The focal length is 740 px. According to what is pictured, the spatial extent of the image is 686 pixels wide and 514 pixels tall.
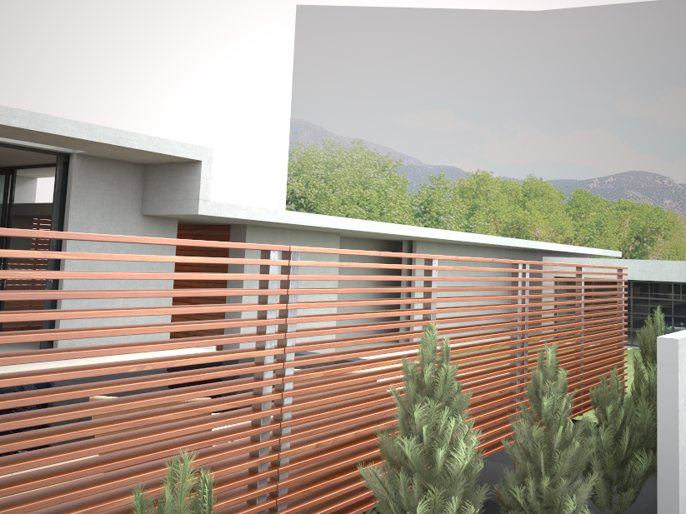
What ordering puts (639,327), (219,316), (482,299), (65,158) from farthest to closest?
1. (639,327)
2. (219,316)
3. (65,158)
4. (482,299)

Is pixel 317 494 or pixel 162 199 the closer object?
pixel 317 494

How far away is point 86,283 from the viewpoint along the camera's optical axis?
12.7 meters

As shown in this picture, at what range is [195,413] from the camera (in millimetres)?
3886

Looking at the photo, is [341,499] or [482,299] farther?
[482,299]

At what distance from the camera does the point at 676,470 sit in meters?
6.49

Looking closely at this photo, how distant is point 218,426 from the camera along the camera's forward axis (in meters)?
4.02

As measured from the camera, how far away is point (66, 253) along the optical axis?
10.6ft

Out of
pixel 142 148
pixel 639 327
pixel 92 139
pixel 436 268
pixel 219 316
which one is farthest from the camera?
pixel 639 327

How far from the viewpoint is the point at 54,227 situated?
1235cm

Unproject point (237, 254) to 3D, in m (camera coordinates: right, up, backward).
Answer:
(-2.22, 0.07, -15.81)

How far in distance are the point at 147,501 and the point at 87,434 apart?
660 millimetres

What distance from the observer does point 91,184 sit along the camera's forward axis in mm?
12624

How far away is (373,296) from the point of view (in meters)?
22.3

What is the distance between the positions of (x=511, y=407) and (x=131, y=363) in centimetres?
444

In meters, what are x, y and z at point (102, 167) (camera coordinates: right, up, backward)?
(-4.13, 1.56, -12.78)

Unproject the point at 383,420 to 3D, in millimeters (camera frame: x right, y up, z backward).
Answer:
(290, -1164, -5428)

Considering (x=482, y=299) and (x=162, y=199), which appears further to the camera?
(x=162, y=199)

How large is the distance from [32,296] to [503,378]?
4.89 metres

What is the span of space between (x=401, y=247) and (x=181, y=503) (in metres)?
20.8

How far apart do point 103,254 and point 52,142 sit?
8725 millimetres

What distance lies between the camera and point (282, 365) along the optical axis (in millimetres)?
4415

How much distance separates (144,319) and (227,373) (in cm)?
1008
